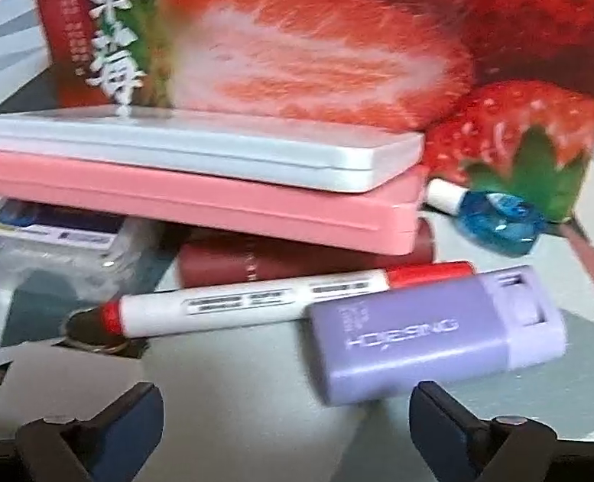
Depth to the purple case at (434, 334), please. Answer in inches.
7.3 inches

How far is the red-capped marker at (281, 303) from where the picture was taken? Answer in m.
0.209 meters

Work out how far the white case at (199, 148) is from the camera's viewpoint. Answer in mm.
178 millimeters

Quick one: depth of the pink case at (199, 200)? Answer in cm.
18.3 centimeters

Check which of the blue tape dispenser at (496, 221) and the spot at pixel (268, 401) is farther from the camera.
the blue tape dispenser at (496, 221)

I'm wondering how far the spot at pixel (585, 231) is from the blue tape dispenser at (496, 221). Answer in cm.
5.4 centimeters

